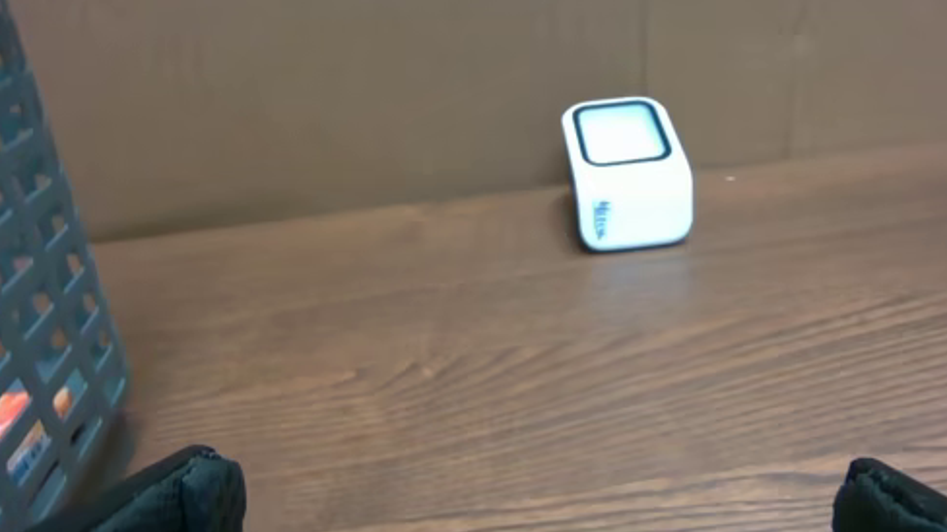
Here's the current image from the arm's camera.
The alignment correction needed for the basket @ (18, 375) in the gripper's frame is 21cm to the left and 8cm down.
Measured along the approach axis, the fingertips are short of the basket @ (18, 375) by 14cm.
